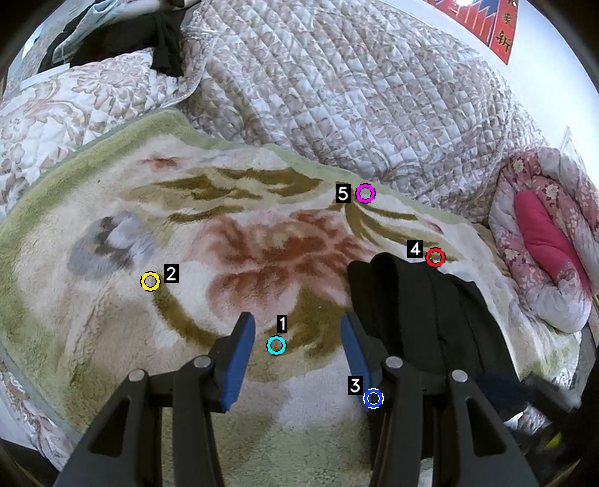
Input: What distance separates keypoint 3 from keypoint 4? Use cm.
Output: 32.8 centimetres
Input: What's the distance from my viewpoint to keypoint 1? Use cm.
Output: 16.4 centimetres
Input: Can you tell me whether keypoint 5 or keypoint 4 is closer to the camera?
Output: Keypoint 4
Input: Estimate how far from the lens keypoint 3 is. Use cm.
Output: 6.3 centimetres
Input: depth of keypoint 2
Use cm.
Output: 14.9 centimetres
